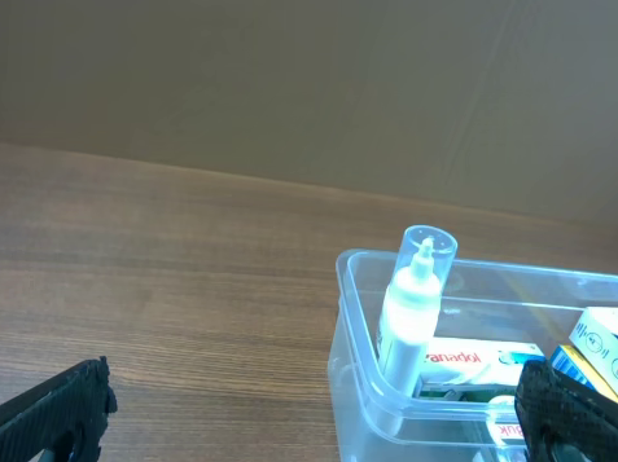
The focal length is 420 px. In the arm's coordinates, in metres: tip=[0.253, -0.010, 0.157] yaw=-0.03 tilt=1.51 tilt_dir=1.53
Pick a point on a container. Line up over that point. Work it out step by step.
Container: at (509, 302)
Going straight down, the gripper lands: below the image
Gap right in the image ≈ 0.180 m
Gap up in the image ≈ 0.202 m
Image right, in the arm's axes = (cos(yaw), sin(yaw)) = (cos(-0.03), sin(-0.03)) = (1.000, -0.030)
Image up, in the arm's axes = (-sin(yaw), cos(yaw)) = (0.030, 1.000)
Move = gap right * image right + gap up * image up = 0.180 * (1.000, -0.030) + 0.202 * (0.030, 1.000) = (0.186, 0.197) m
Target = tip + move = (0.253, -0.010) + (0.186, 0.197) = (0.439, 0.187) m
Length of the move = sqrt(0.186^2 + 0.197^2) = 0.271 m
Lined up to begin with (within 0.02 m)? 0.271 >= 0.02, so no
